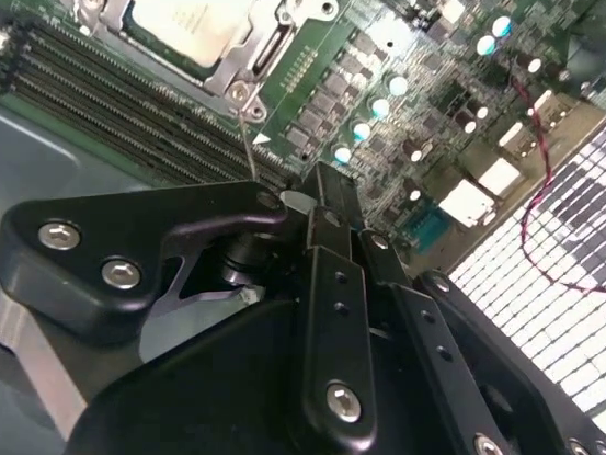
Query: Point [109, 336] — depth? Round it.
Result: 7cm.
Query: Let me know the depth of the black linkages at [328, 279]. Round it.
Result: 9cm.
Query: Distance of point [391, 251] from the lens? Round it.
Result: 12cm.
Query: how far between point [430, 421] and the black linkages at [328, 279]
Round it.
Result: 3cm.
